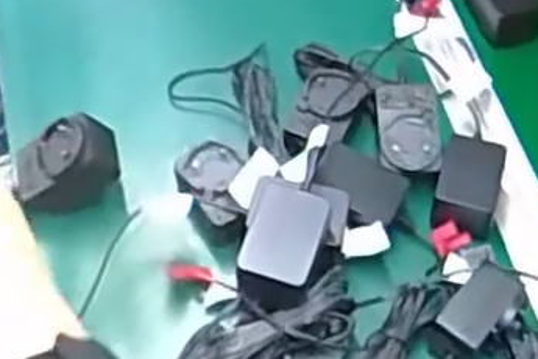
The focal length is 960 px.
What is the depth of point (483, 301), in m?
0.555
